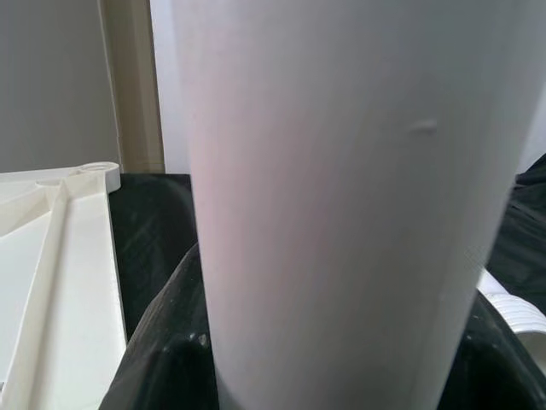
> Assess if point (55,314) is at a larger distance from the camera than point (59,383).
yes
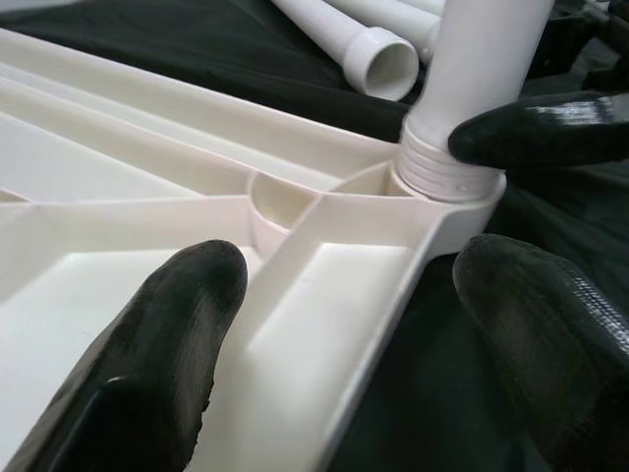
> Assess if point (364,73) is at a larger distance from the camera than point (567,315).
yes
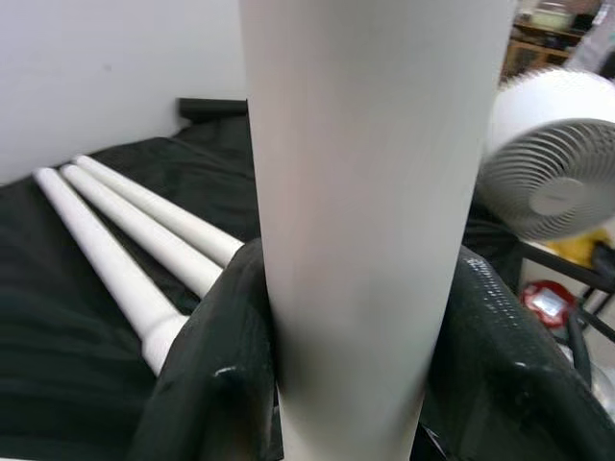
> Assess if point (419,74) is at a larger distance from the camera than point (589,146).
no
